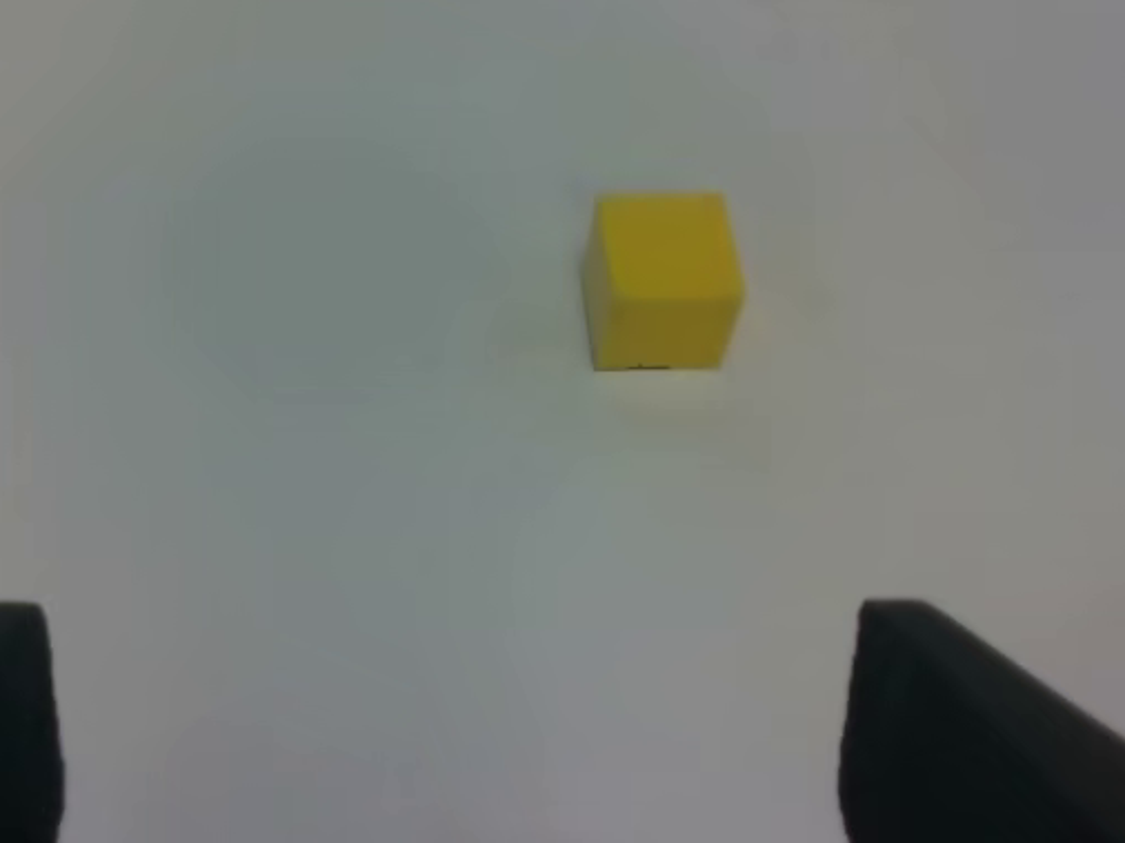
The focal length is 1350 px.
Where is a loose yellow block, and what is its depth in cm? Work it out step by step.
Location: (665, 281)
Endpoints: (661, 194), (665, 368)
Size in the image = sqrt((665 - 661)^2 + (368 - 194)^2) = 174 px
Actual size ≈ 5.2 cm
Depth = focal length * actual size / size in the image = 1350 * 5.2 / 174 = 40.3 cm
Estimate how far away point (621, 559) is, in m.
0.374
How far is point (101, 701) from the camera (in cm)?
34.9
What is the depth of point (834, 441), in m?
0.397
